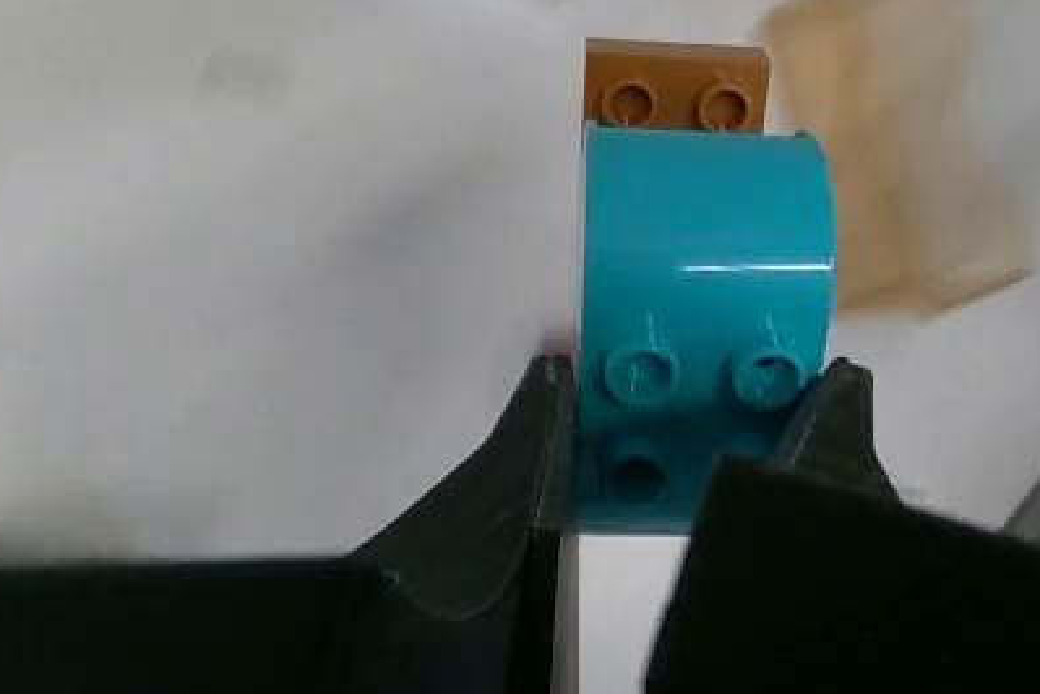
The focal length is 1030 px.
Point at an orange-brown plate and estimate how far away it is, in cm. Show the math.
Location: (676, 92)
Endpoints: (584, 81), (768, 91)
Apparent span = √((768 − 584)² + (91 − 81)²) = 184 px
Real span ≈ 3.2 cm
Depth = focal length × real span / apparent span = 1030 × 3.2 / 184 = 17.9 cm
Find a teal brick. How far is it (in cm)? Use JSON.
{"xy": [710, 296], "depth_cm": 12.8}
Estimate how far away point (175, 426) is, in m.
0.35
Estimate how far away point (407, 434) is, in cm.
39.0
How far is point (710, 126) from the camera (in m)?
0.17
